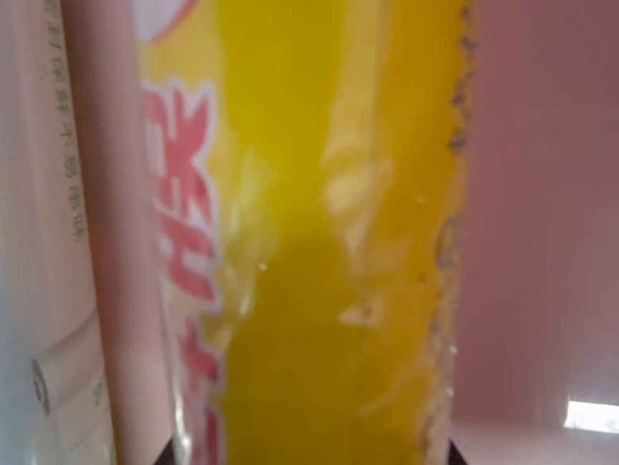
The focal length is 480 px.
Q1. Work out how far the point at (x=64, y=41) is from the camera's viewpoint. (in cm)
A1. 13 centimeters

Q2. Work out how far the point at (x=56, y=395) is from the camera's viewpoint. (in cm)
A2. 12 centimeters

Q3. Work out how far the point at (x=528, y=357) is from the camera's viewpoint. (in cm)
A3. 11 centimeters

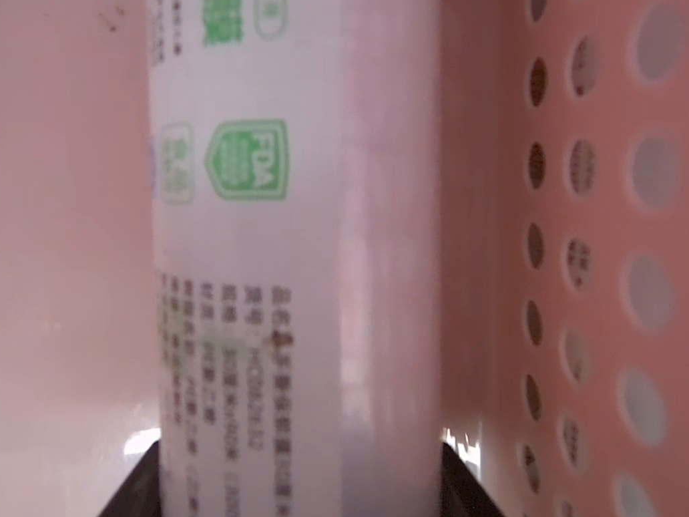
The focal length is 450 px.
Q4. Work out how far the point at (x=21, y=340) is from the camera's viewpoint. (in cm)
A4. 12 centimeters

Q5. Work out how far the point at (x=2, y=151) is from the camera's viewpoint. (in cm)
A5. 11 centimeters

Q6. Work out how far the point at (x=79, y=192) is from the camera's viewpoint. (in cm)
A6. 11 centimeters

